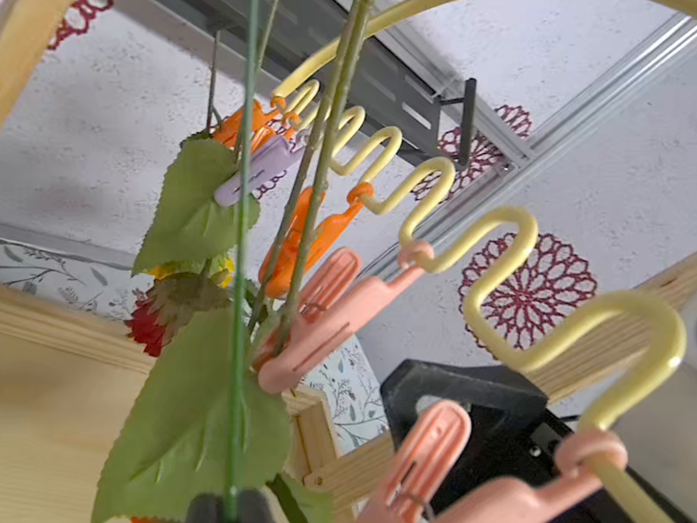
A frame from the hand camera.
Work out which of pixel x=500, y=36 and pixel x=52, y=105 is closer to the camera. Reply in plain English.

Pixel x=52, y=105 is closer to the camera.

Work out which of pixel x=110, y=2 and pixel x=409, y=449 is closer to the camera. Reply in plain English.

Pixel x=409, y=449 is closer to the camera.

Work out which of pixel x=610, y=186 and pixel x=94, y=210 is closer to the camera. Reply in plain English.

Pixel x=94, y=210 is closer to the camera.

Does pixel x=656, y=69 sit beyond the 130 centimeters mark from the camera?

nope

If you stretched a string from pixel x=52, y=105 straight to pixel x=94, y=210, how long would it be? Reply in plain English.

16.2 centimeters or so.

